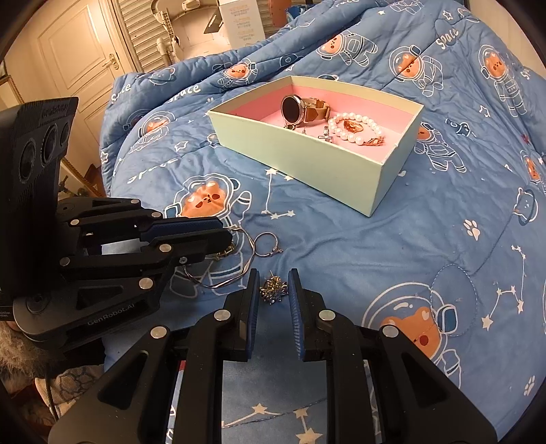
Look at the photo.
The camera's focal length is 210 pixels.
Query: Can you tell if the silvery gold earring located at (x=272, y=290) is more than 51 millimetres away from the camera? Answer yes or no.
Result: Yes.
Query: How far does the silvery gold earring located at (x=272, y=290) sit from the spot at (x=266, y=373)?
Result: 52 millimetres.
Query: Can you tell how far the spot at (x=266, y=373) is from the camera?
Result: 95 millimetres.
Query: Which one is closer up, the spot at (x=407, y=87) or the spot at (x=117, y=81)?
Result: The spot at (x=407, y=87).
